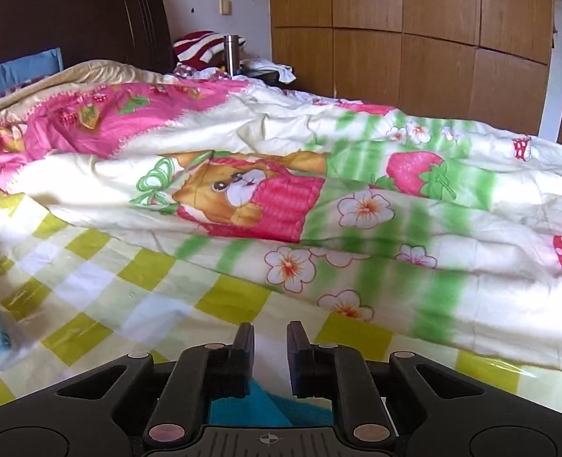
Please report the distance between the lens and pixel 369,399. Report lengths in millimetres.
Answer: 65 mm.
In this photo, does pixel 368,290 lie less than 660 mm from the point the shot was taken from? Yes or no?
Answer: Yes.
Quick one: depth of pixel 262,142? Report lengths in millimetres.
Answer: 624 mm.
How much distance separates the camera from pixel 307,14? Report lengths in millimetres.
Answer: 1793 mm.
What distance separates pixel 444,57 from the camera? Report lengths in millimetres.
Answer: 1532 mm.
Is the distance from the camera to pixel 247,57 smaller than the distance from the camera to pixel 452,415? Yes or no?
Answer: No.
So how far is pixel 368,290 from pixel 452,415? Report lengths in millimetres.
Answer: 241 mm.
